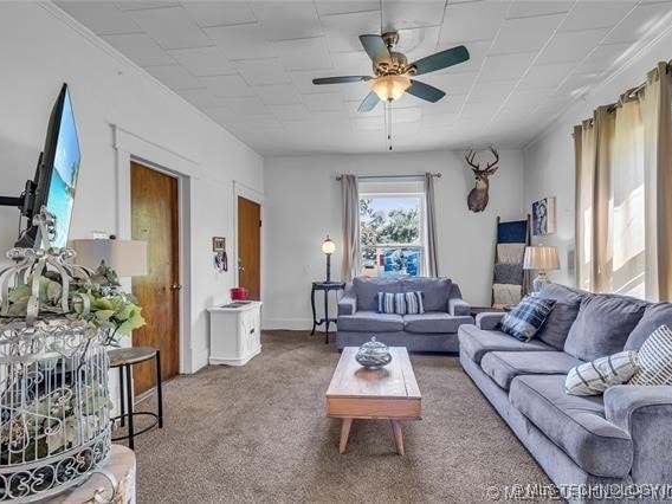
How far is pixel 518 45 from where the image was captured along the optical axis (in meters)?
2.72

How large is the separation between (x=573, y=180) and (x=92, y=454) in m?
4.61

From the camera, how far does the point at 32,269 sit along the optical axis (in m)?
0.96

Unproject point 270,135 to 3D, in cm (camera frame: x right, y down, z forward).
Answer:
(-86, -154, 486)

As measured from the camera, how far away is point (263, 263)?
597cm

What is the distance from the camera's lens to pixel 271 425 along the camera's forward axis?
2.68 metres

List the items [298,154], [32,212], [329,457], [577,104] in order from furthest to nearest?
[298,154] > [577,104] > [329,457] > [32,212]

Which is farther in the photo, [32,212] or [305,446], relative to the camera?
[305,446]

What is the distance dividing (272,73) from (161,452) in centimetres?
299

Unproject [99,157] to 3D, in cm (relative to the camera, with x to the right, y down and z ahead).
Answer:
(-172, -69, 274)

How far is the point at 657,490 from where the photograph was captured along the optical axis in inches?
60.5

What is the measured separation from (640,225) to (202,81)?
12.6 ft

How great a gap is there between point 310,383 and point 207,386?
0.98m

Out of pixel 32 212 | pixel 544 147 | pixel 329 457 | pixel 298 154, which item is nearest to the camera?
pixel 32 212

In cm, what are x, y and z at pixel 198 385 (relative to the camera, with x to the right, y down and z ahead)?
(-131, 127, 355)

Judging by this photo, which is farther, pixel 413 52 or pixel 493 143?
pixel 493 143

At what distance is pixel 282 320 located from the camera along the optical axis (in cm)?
598

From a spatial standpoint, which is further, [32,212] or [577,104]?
[577,104]

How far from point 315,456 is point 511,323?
7.02 ft

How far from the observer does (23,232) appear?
197 centimetres

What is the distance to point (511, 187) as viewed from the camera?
548 centimetres

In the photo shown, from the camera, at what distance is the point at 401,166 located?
5711mm

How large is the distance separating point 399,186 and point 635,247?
3.41 metres
